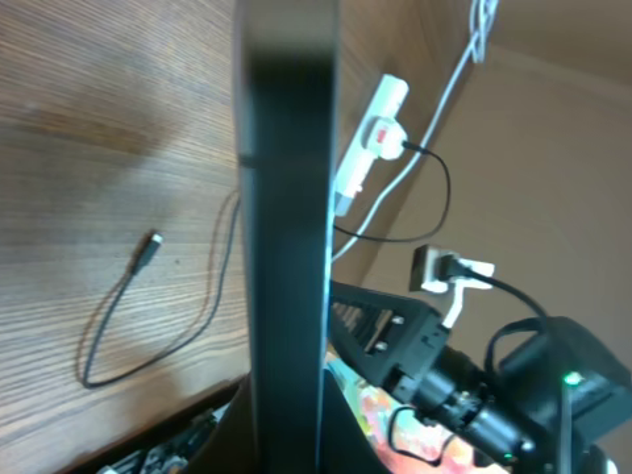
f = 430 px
closer one? the socket near (366, 124) / pixel (225, 265)
pixel (225, 265)
Please tell me the depth of pixel (539, 165) as seen from the camera. A rough figure will do.
approx. 867 millimeters
I need to know: is pixel (87, 362) over 280 millimeters from the camera?
yes
How much farther than pixel (103, 198) is pixel (137, 325) from the camera? A rough figure will do.
approx. 102 millimeters
Need the closer of pixel (195, 159) and pixel (429, 71) to the camera.
pixel (195, 159)
